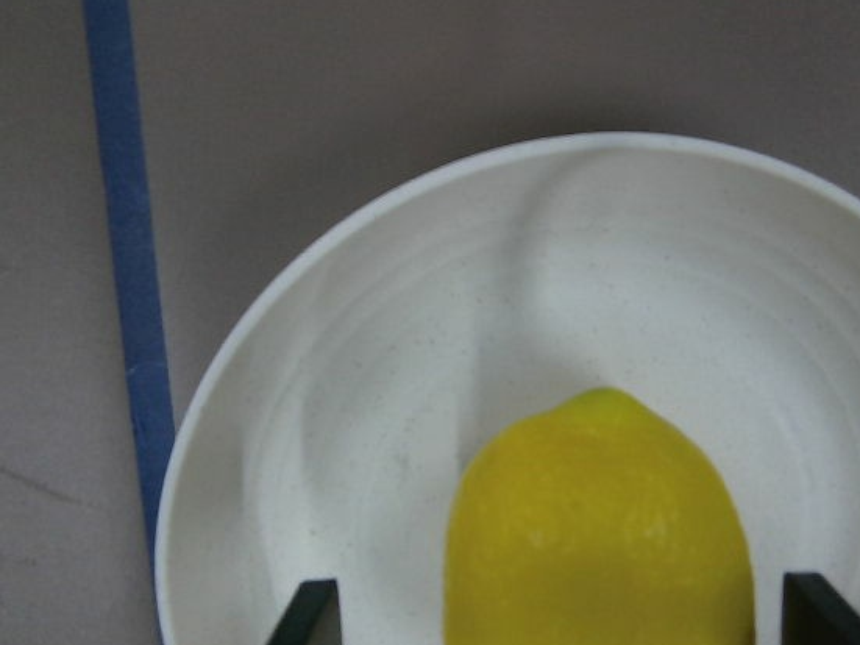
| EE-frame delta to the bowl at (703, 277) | Right by 4 cm; up by 7 cm; forward by 2 cm |
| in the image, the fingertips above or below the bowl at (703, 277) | Below |
